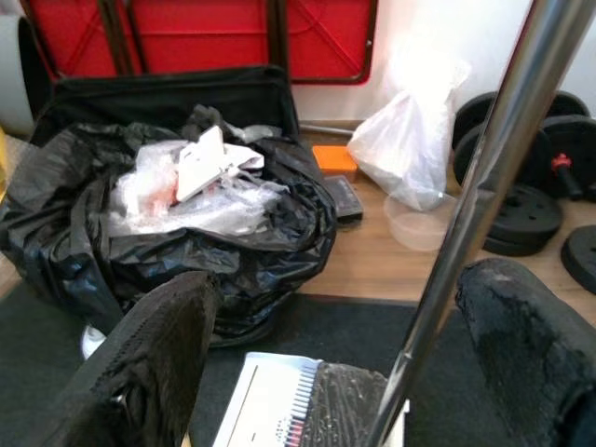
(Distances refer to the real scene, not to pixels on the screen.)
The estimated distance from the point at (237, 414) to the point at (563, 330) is 54.4 centimetres.
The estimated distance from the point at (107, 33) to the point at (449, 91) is 81.1 centimetres.
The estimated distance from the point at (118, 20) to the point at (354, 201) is 69.6 centimetres.
